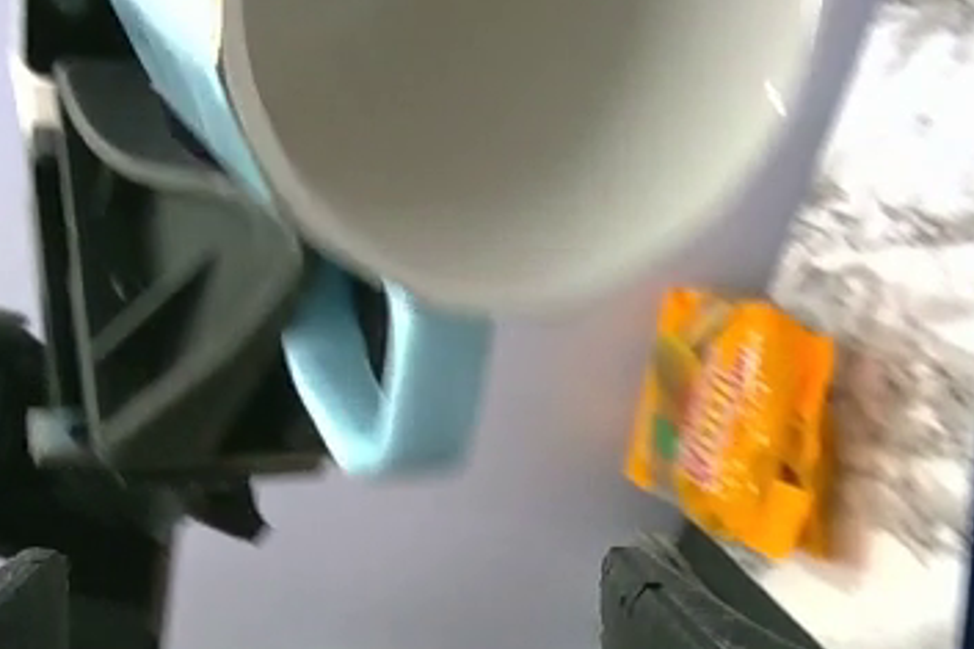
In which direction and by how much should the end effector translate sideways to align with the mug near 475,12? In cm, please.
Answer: The lateral shift required before the jaws line up with the mug near 475,12 is 1.9 cm right.
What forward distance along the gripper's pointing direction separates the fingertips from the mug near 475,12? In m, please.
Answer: The axial distance from the jaws to the mug near 475,12 is 0.048 m.
